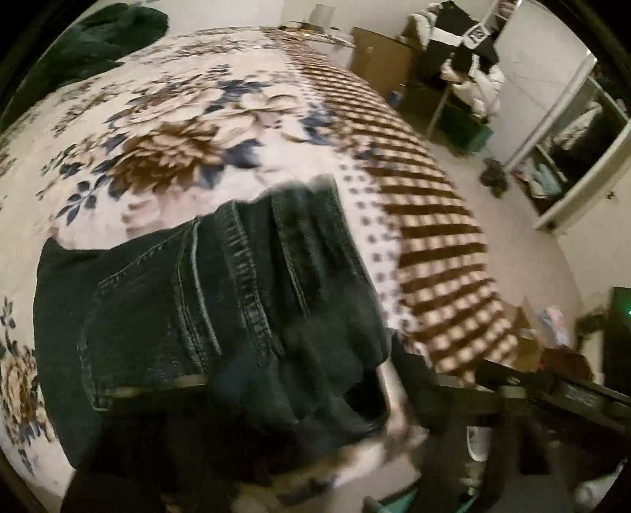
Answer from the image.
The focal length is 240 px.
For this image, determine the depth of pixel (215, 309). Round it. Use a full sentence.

Pixel (215, 309) appears at a camera distance of 16 centimetres.

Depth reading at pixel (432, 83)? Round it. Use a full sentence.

From where the picture was taken, pixel (432, 83) is about 114 centimetres away.

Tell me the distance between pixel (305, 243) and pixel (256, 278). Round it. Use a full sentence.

Between pixel (305, 243) and pixel (256, 278), the distance is 5 centimetres.

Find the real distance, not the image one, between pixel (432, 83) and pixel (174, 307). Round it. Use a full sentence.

Pixel (432, 83) and pixel (174, 307) sit about 186 centimetres from each other.

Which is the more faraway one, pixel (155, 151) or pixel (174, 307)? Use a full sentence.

Between pixel (155, 151) and pixel (174, 307), the greater distance from the camera belongs to pixel (155, 151).

